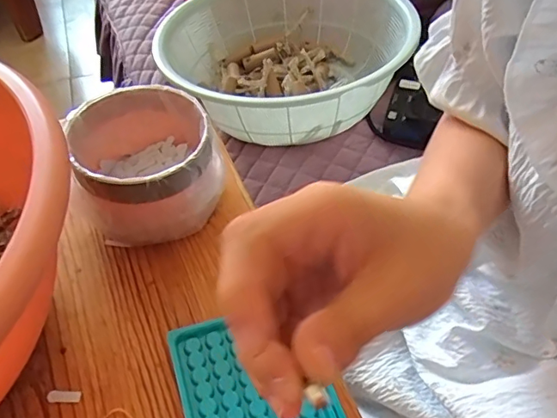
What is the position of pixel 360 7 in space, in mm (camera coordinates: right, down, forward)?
(118, -290, 724)

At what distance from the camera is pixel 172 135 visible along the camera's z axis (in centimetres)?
47.5

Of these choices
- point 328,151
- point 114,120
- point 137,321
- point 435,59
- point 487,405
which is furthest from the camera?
point 328,151

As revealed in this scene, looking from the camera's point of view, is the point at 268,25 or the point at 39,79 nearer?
the point at 268,25

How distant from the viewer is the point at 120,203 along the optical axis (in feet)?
1.27

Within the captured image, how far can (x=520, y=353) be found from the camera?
1.066ft

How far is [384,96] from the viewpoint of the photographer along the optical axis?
0.63 m

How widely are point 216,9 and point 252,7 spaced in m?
0.06

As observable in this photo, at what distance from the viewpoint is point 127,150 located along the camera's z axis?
468 millimetres

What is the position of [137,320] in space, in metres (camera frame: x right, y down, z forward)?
(-0.109, 0.086, 0.390)

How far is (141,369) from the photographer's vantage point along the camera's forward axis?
1.199 feet

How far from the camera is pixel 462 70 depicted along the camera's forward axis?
316 mm

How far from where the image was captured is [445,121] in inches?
13.65

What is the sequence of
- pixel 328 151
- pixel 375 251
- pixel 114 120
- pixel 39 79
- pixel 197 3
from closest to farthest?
pixel 375 251, pixel 114 120, pixel 328 151, pixel 197 3, pixel 39 79

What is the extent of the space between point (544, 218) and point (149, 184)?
0.854 ft

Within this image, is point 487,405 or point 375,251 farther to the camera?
point 487,405

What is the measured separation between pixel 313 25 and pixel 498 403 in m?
0.61

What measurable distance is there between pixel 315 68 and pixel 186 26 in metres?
0.19

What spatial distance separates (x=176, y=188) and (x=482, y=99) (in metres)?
0.23

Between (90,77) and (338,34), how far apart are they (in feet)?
3.26

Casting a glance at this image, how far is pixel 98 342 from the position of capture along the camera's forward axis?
38.0cm

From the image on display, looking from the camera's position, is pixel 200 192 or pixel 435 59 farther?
pixel 200 192

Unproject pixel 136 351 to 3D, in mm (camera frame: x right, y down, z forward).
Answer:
(-106, 106, 374)
